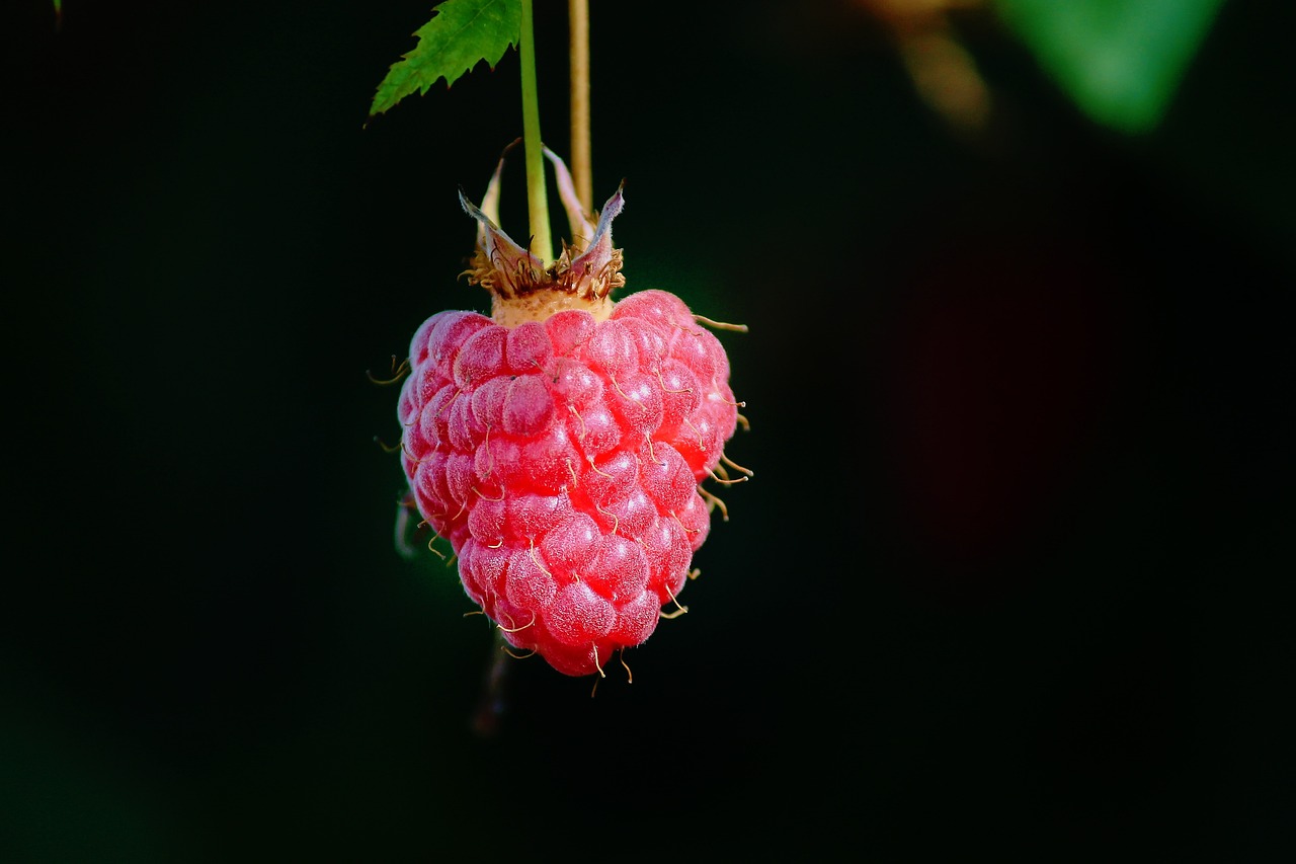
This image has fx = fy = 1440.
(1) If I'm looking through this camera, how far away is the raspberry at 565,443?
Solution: Its depth is about 8.4 cm.
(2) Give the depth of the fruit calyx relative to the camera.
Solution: About 8.6 cm from the camera.
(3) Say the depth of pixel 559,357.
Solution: That's 8.4 cm.
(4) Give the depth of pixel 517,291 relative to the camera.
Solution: Roughly 8.7 cm from the viewpoint.
